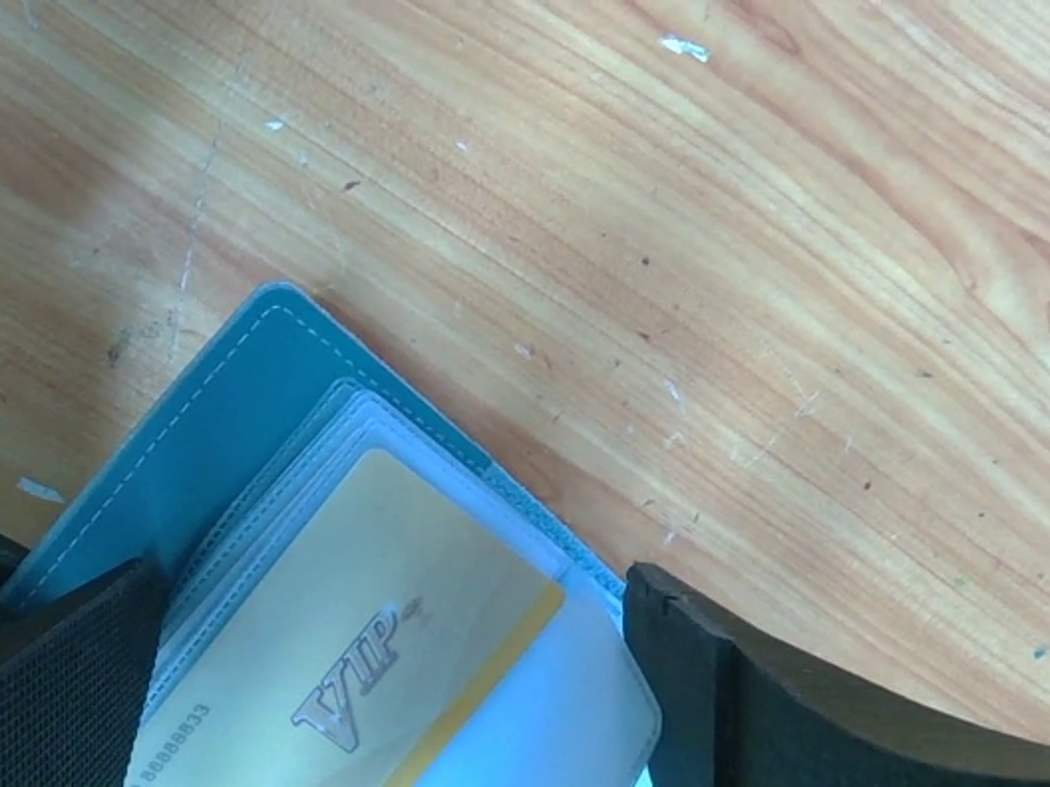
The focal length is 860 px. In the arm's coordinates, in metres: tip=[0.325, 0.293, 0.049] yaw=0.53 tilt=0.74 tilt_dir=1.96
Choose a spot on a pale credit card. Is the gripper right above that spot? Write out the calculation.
Pale credit card: at (374, 636)
Spot straight below the gripper: (389, 573)
Gap right in the image: about -0.002 m
Gap up in the image: about -0.012 m
Image right, in the arm's axes = (cos(yaw), sin(yaw)) = (cos(0.53), sin(0.53)) = (0.863, 0.506)
Image up, in the arm's axes = (-sin(yaw), cos(yaw)) = (-0.506, 0.863)
Move = gap right * image right + gap up * image up = -0.002 * (0.863, 0.506) + (-0.012) * (-0.506, 0.863) = (0.004, -0.011) m
Target = tip + move = (0.325, 0.293) + (0.004, -0.011) = (0.329, 0.282) m
Distance to move = sqrt(0.004^2 + (-0.011)^2) = 0.012 m
Lined up (within 0.02 m)? 0.012 < 0.02, so yes
